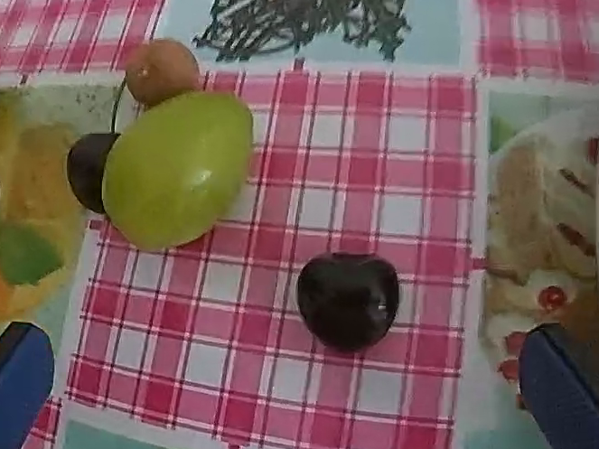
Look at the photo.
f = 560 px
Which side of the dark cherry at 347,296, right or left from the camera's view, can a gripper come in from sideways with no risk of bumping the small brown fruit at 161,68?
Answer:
right
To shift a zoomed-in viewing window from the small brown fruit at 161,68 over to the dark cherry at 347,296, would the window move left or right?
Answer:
right
